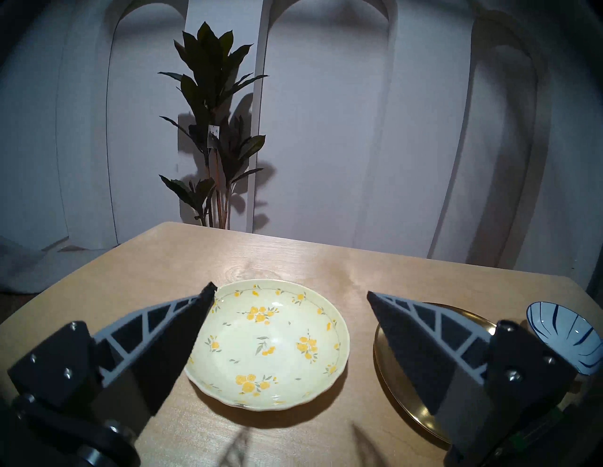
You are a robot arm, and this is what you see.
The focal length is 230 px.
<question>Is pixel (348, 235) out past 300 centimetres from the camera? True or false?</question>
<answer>false</answer>
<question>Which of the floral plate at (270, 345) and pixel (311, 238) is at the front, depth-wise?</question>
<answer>floral plate at (270, 345)</answer>
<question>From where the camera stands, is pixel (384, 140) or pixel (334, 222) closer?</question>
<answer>pixel (384, 140)</answer>
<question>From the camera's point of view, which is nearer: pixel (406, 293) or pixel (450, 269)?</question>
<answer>pixel (406, 293)</answer>
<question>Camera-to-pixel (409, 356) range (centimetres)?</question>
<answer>7.5</answer>
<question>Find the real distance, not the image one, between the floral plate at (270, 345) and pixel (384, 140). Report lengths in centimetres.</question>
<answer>140.1</answer>
